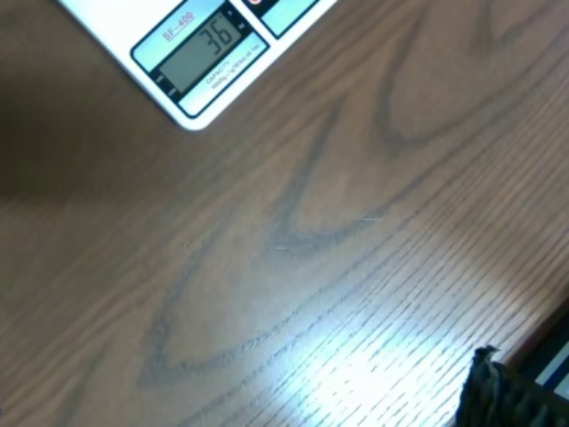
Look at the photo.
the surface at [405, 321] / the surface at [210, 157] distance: 0.164 meters.
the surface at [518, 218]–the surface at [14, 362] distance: 0.336 meters.
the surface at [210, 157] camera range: 0.310 meters.
